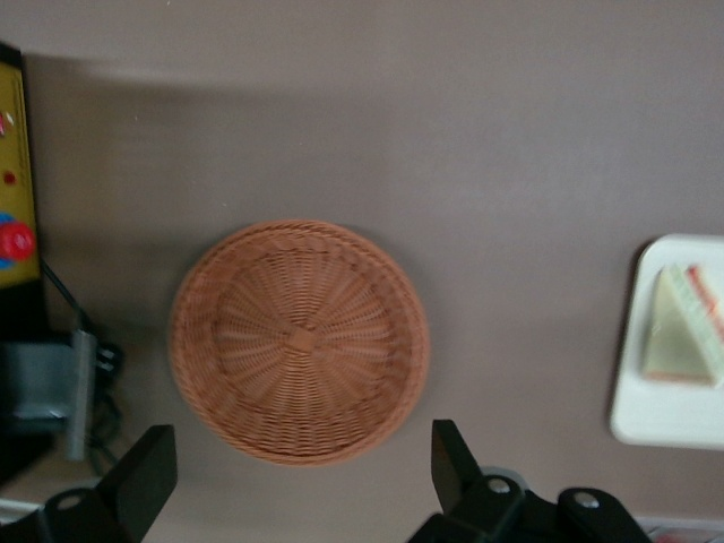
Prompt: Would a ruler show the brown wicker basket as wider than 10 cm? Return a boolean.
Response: true

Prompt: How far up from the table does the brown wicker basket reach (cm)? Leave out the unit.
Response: 5.4

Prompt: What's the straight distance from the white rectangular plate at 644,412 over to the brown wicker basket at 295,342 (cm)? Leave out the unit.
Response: 45.2

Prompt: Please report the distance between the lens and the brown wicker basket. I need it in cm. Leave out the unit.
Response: 53.8

